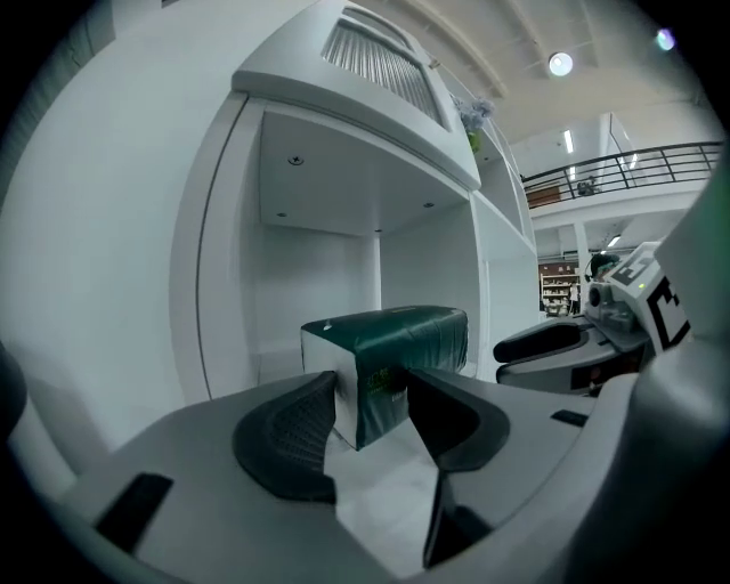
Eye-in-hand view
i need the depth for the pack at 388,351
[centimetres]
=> around 9.2 cm
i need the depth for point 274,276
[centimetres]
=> around 29.9 cm
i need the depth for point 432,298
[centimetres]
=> around 26.9 cm
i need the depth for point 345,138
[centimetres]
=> around 11.8 cm
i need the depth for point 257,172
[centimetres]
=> around 12.9 cm
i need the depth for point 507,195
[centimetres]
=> around 45.0 cm
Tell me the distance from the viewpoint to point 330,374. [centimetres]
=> around 9.1 cm
